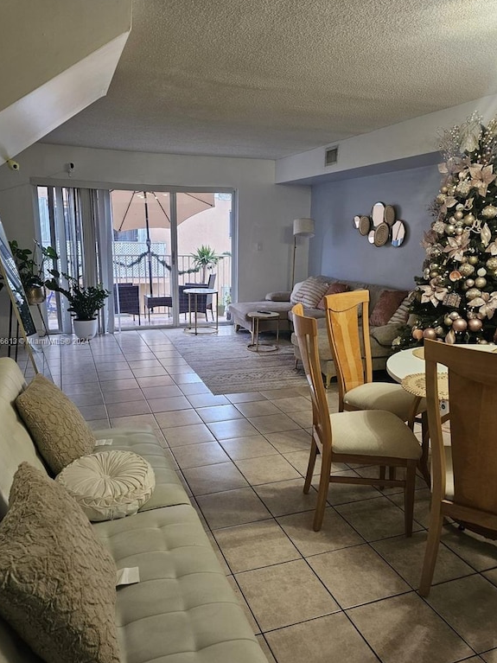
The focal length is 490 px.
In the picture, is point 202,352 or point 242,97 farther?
point 202,352

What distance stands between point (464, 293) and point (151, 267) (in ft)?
16.5

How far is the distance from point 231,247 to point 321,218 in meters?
1.50

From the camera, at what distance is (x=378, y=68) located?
320 centimetres

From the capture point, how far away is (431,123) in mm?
4368

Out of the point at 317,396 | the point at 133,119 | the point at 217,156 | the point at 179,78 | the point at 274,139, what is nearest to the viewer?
the point at 317,396

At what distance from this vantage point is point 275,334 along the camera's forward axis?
7.29 metres

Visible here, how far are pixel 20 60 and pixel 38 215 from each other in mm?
4963

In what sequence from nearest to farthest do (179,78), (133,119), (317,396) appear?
(317,396), (179,78), (133,119)

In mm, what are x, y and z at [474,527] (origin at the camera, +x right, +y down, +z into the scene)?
(913, 792, 1962)

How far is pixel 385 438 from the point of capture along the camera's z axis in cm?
237

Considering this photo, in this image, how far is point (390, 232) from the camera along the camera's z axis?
587 cm

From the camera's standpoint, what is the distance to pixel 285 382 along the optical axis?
4.92m

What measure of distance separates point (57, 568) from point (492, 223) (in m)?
3.65

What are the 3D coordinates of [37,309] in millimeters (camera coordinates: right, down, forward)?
(-2849, -302, 6692)

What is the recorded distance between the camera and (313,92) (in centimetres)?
374

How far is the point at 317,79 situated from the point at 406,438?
98.9 inches

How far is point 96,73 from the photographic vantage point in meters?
2.82

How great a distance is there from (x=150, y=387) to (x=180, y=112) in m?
2.55

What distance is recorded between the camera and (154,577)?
1496 millimetres

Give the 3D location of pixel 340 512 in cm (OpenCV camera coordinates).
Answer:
(50, 98, 264)

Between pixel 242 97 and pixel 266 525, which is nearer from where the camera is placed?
pixel 266 525

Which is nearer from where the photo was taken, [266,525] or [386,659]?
[386,659]
